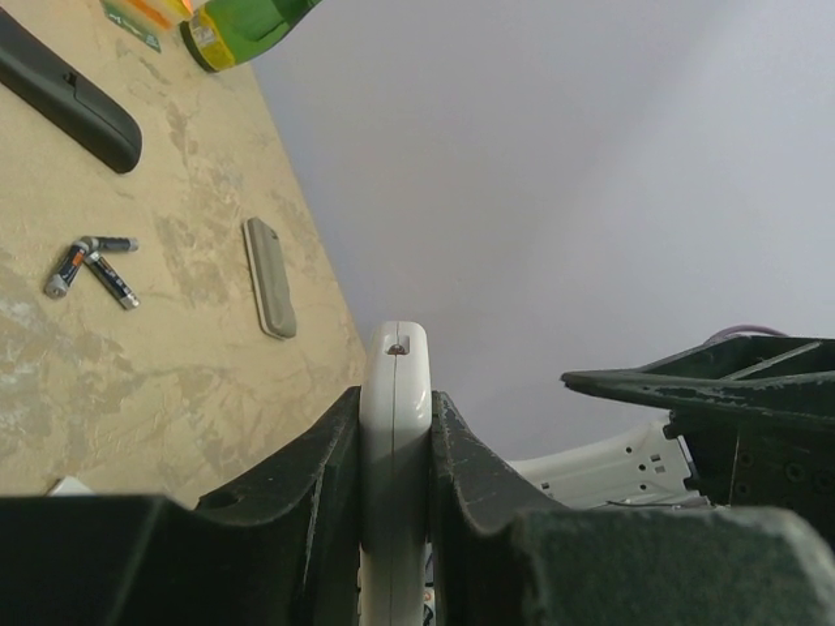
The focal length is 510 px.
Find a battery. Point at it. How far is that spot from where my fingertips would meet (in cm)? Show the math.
Where the fingertips would meet: at (397, 401), depth ≈ 14.8 cm
Battery: at (97, 264), depth ≈ 31.6 cm
Forward = object depth - fingertip depth = 31.6 - 14.8 = 16.8 cm
Right of the fingertips ≈ -19.8 cm
Down from the fingertips ≈ -5.8 cm
Total distance = √(forward² + right² + down²) = √(16.8² + (-19.8)² + (-5.8)²) = 26.6 cm
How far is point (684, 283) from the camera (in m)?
0.757
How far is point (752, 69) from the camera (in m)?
0.702
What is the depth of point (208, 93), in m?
0.573
